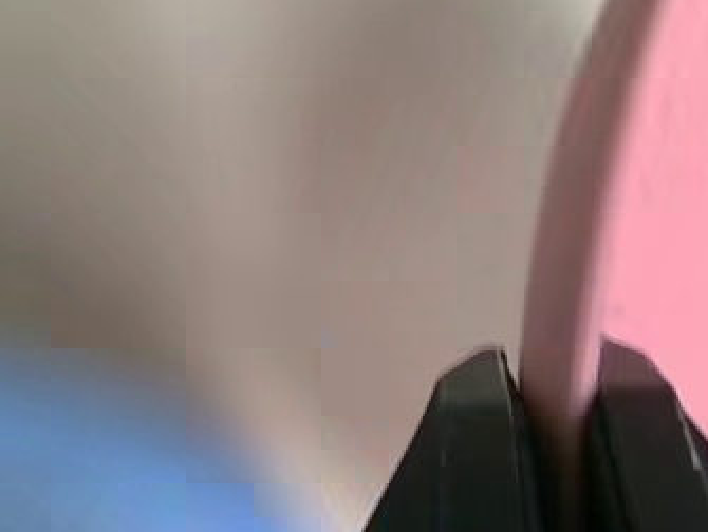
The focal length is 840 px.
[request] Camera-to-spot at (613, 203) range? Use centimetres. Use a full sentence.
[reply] From the lens, the spot at (613, 203) is about 7.4 cm away.
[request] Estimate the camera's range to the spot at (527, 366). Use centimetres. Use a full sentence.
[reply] The spot at (527, 366) is at a depth of 8.0 cm.
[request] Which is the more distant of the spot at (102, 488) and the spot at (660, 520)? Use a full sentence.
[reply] Of the pair the spot at (102, 488) and the spot at (660, 520), the one farther out is the spot at (102, 488).
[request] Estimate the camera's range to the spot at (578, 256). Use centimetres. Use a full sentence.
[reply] The range from the camera to the spot at (578, 256) is 7.5 cm.
